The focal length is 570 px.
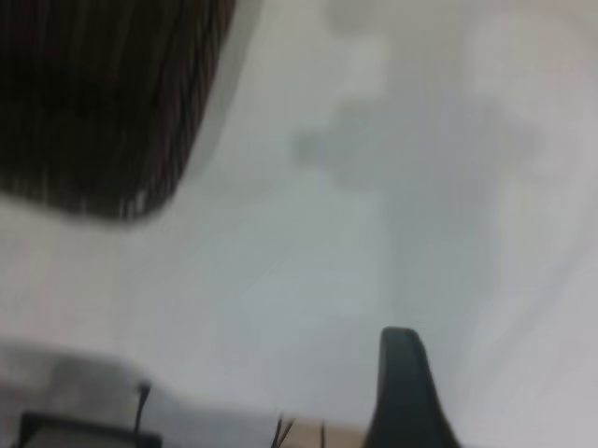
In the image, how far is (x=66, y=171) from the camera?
296mm

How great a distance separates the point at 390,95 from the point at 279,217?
0.361 ft

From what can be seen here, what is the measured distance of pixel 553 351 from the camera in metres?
0.422

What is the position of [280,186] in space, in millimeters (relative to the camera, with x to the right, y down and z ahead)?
(-9, -29, 389)

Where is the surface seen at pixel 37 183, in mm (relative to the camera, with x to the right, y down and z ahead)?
(-130, -23, 291)

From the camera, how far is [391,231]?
0.397 metres

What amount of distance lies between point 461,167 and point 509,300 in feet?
0.347

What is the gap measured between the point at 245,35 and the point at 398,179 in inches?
5.41

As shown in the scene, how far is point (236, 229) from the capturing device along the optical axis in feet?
1.310

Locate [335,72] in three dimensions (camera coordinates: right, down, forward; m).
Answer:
(0.027, -0.100, 0.365)

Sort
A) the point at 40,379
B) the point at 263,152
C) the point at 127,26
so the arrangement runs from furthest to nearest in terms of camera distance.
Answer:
1. the point at 40,379
2. the point at 263,152
3. the point at 127,26

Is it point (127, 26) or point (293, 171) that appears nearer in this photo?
point (127, 26)

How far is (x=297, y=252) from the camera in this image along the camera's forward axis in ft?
1.324

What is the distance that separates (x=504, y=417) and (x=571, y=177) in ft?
0.623

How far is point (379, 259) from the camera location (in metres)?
0.404

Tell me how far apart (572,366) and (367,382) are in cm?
15.1

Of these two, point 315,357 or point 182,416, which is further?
point 182,416

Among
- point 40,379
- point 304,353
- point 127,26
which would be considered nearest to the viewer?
point 127,26

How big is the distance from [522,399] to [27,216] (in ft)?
1.267

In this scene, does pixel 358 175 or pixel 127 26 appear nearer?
pixel 127 26

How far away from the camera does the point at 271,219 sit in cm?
39.6

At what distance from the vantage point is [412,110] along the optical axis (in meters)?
0.371

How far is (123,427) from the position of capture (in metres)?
0.774
